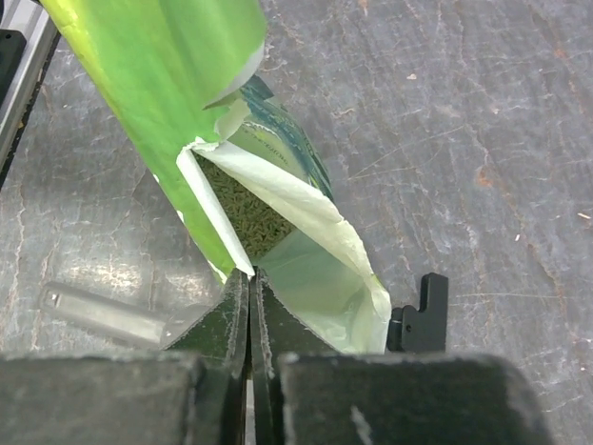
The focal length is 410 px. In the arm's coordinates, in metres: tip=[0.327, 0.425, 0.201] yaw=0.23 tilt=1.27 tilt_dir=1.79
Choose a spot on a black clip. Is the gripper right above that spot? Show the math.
Black clip: pixel (418, 326)
Spot straight below the gripper: (246, 340)
Gap right in the picture ≈ 0.129 m
Gap up in the picture ≈ 0.007 m
Picture right, in the arm's axes = (cos(yaw), sin(yaw)) = (cos(0.23), sin(0.23)) = (0.974, 0.228)
Picture up, in the arm's axes = (-sin(yaw), cos(yaw)) = (-0.228, 0.974)
Move = gap right · picture right + gap up · picture up = 0.129 · (0.974, 0.228) + 0.007 · (-0.228, 0.974) = (0.124, 0.036) m
Goal = tip + move = (0.327, 0.425) + (0.124, 0.036) = (0.451, 0.461) m
Length of the move = √(0.124² + 0.036²) = 0.129 m
Lined up (within 0.02 m)? 0.129 ≥ 0.02, so no
